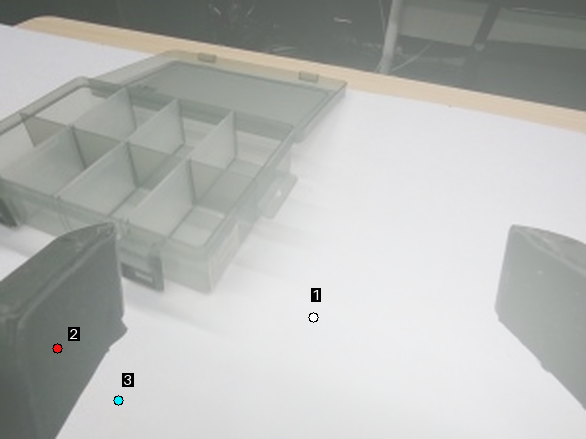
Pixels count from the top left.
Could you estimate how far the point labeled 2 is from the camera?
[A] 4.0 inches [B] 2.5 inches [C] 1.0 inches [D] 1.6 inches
B
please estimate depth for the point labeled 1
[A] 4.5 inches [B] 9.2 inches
B
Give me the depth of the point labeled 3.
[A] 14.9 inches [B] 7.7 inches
B
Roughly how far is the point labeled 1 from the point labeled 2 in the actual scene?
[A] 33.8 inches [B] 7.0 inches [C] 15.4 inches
B
